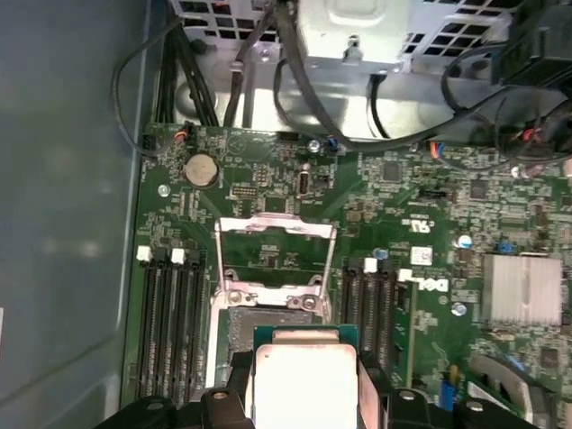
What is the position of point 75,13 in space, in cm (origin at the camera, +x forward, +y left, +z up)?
(15.2, 9.0, 8.6)

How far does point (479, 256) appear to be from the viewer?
0.759 feet

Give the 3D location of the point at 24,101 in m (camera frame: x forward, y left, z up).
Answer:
(0.124, 0.091, 0.040)

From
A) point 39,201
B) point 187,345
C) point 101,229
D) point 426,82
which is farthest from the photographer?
point 426,82

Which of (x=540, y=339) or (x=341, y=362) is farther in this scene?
(x=540, y=339)

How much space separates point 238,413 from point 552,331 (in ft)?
0.756

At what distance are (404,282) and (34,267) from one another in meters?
0.184

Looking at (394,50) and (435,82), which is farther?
(435,82)

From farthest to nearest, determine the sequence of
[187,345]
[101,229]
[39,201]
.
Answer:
[187,345]
[101,229]
[39,201]

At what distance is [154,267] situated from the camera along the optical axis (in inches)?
8.68

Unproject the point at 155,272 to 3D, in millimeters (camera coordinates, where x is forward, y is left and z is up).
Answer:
(222, 82, -36)

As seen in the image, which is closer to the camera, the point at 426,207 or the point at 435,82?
the point at 426,207

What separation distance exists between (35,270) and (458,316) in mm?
233

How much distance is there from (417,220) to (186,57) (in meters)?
0.189

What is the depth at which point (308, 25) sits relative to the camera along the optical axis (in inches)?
6.11

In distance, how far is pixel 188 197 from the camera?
230 mm

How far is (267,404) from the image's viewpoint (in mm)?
145

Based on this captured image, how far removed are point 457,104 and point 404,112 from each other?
36mm

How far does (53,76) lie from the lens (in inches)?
5.50

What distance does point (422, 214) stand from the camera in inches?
9.15

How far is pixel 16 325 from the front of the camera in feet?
0.429

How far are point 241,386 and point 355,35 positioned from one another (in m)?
0.146

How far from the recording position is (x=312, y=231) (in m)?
0.225
